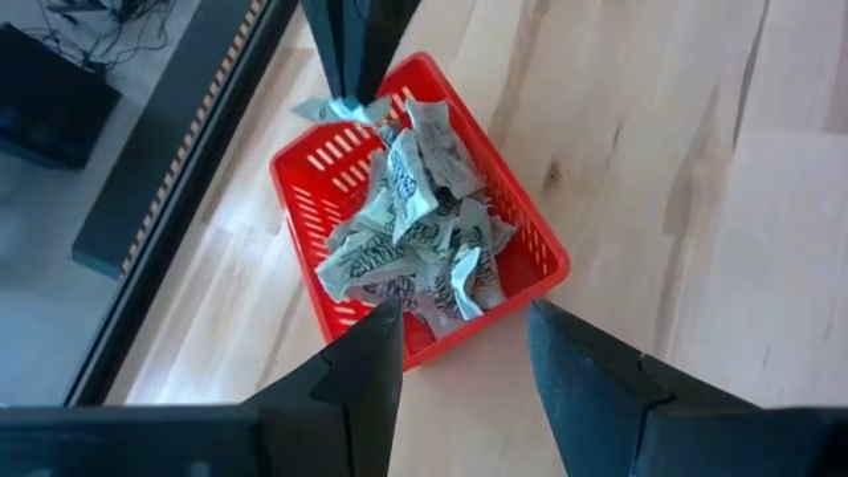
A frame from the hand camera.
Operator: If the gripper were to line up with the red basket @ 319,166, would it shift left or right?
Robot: left
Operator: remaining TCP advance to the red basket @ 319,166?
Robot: 17.0 centimeters
